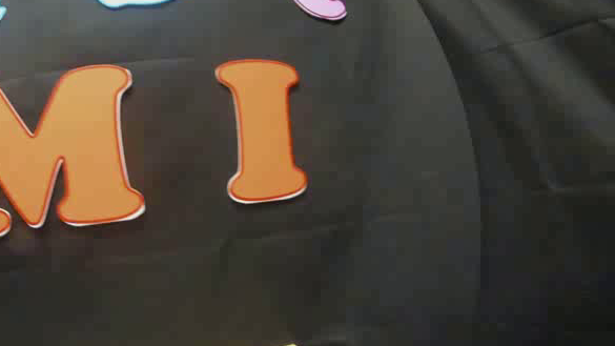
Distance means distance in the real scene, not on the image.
[INFO] point (x=78, y=158)–point (x=417, y=191) distance: 68.3 cm.
[INFO] point (x=77, y=17)–point (x=293, y=343) distance: 92.8 cm.
[INFO] point (x=234, y=39)–point (x=18, y=248) distance: 61.1 cm.
[INFO] deeper of point (x=234, y=39) and point (x=417, y=191): Point (x=417, y=191).
[INFO] point (x=18, y=248) distance from lens: 40.2 cm.
[INFO] nearest pick (point (x=77, y=17), point (x=293, y=343)): Point (x=77, y=17).
[INFO] point (x=81, y=177) range from camera: 47.0 cm.
[INFO] distance from camera to point (x=78, y=158): 46.7 cm.
